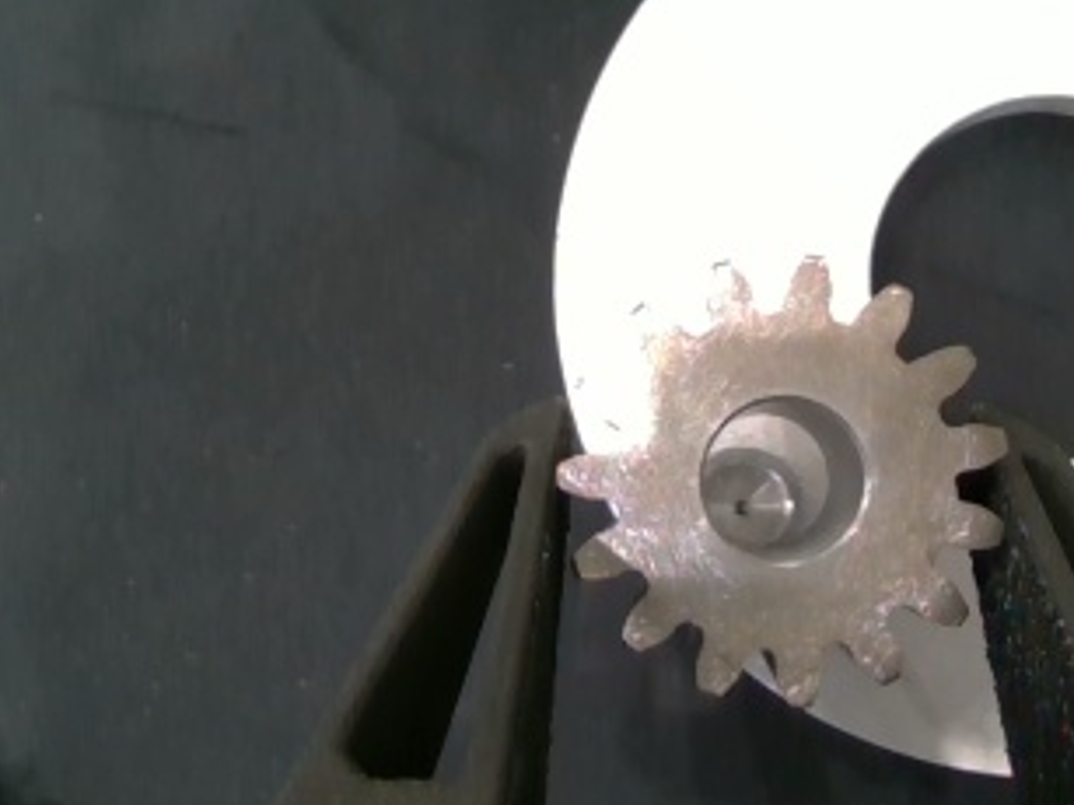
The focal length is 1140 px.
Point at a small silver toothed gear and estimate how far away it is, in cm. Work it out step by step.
Location: (788, 512)
Edge pixels: (641, 646), (936, 351)
Apparent size = √((936 - 641)² + (646 - 351)²) = 417 px
True size ≈ 3.9 cm
Depth = focal length · true size / apparent size = 1140 · 3.9 / 417 = 10.7 cm
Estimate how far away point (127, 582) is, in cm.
16.7
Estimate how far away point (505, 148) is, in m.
0.17
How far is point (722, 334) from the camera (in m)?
0.10
